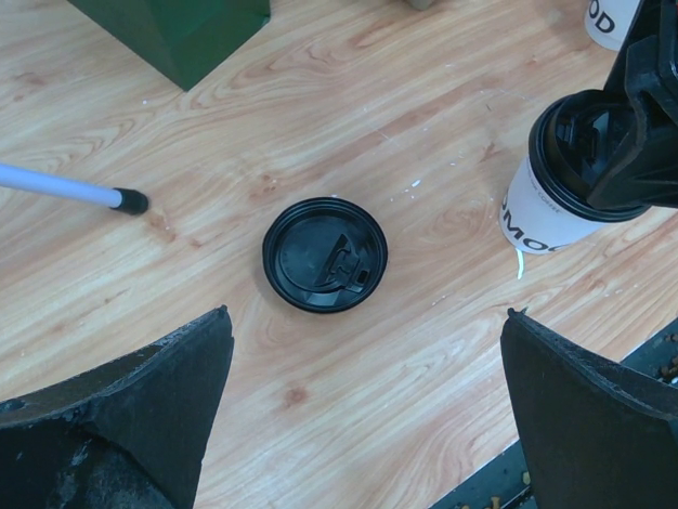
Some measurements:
What's the minimum gripper opening that fits around the black lid at (326, 248)? Answer in mm. Leave out the unit.
92

I want to know how far the black lid at (326, 248) is from the camera. Answer in mm. Leave out the unit.
361

